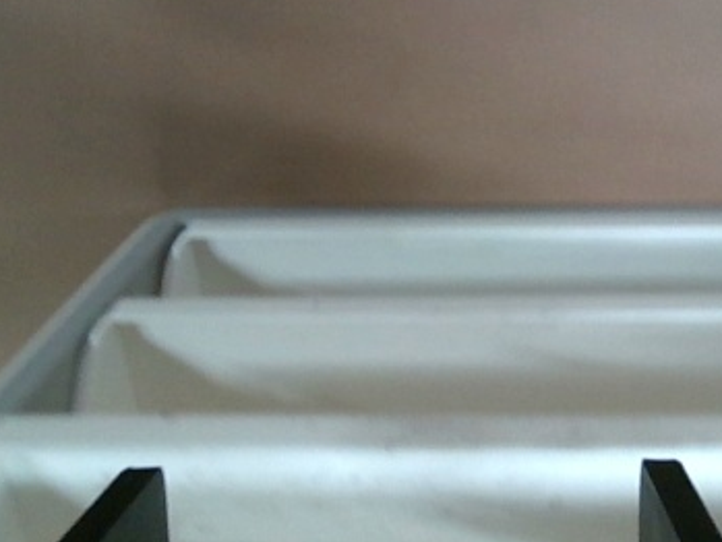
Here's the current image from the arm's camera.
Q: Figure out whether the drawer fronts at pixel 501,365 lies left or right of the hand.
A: Should be right.
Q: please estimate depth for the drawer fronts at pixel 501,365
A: Its depth is about 9.9 inches.
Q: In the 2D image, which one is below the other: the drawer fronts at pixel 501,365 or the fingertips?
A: In the 2D image, the fingertips are below the drawer fronts at pixel 501,365.
